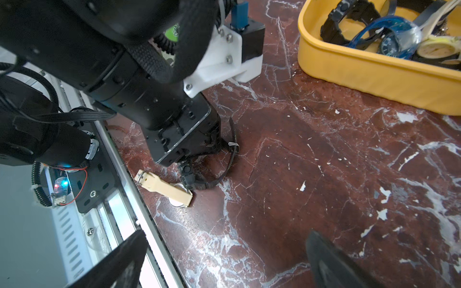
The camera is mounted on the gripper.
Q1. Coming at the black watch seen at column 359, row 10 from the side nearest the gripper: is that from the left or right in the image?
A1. left

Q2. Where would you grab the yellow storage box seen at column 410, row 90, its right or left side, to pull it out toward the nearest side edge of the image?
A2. right

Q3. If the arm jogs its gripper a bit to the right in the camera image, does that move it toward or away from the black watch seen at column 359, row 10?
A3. toward

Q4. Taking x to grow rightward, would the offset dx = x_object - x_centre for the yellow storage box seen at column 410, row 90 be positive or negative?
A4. positive

